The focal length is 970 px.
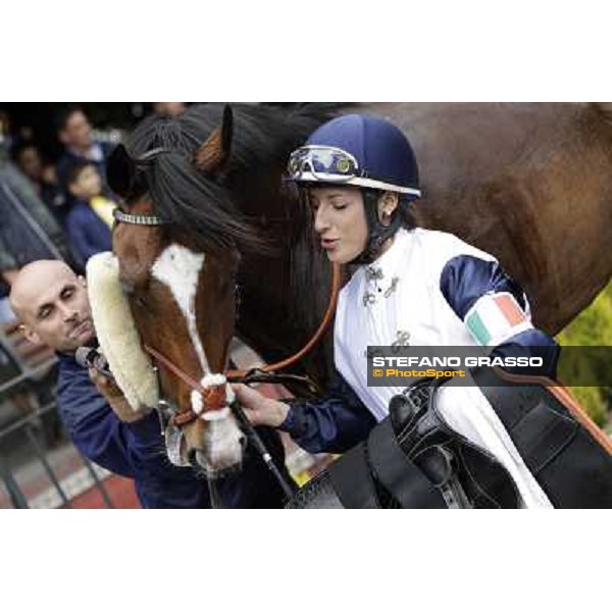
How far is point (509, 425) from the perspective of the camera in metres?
1.93

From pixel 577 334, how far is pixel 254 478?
797 mm

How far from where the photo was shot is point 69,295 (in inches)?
82.2

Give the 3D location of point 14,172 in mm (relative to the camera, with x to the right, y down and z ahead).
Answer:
(-707, -323, 2342)

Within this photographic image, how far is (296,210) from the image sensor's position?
81.6 inches

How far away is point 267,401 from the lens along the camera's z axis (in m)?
2.08

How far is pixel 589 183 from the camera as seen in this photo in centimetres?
227

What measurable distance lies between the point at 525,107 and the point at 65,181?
1.10 m

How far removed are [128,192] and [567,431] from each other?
100 cm

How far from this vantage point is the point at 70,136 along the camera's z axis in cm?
224

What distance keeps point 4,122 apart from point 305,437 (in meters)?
0.99

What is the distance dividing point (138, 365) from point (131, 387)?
0.06 m

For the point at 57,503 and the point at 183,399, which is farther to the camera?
the point at 57,503

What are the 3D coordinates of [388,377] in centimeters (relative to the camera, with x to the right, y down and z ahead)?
(18, 15, 207)

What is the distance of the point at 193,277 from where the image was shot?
1869mm

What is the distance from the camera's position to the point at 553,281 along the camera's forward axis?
2281 millimetres

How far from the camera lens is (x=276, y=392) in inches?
85.1

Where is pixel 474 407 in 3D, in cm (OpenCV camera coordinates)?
(34, 21, 196)

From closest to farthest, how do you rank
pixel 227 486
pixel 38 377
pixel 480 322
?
1. pixel 480 322
2. pixel 227 486
3. pixel 38 377

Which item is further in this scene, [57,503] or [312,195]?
[57,503]

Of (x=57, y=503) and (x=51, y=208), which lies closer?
(x=51, y=208)

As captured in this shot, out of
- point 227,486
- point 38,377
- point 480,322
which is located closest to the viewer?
point 480,322

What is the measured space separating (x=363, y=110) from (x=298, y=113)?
144 mm
